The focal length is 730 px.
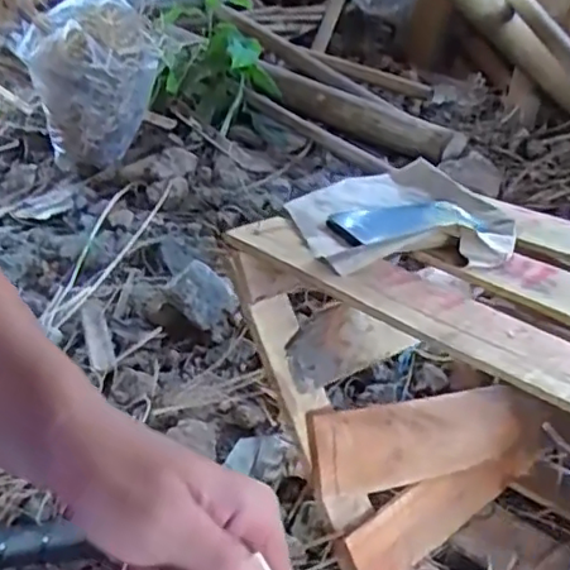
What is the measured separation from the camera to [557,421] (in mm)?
829

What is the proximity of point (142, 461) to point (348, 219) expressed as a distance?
475 mm

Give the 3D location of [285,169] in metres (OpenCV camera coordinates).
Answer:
(0.000, -0.226, 1.420)

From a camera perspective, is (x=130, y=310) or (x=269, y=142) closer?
(x=130, y=310)

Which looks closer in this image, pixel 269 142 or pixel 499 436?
pixel 499 436

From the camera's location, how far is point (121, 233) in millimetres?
1291

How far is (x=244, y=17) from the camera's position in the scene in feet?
6.39

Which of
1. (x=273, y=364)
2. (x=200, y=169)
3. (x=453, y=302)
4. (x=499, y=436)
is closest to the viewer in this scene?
(x=453, y=302)

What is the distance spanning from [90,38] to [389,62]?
2.928 ft

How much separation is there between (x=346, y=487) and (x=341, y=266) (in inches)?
8.70

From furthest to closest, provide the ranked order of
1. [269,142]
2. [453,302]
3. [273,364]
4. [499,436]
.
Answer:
[269,142]
[499,436]
[273,364]
[453,302]

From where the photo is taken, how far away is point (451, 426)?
29.65 inches

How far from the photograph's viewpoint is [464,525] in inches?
30.35

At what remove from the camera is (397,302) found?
1.905 ft

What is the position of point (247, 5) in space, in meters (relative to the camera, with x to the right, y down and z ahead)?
(-0.106, -0.780, 2.017)

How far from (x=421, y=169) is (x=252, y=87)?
89.0 centimetres

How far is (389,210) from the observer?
75.6cm

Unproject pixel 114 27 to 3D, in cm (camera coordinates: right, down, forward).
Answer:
(-33.8, -51.0, 143.4)

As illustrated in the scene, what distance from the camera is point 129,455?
0.29m

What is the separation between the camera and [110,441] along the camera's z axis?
29.8cm

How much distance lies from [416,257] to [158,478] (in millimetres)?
444

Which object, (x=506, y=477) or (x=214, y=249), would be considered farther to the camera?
(x=214, y=249)

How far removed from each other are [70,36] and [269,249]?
93.6 cm
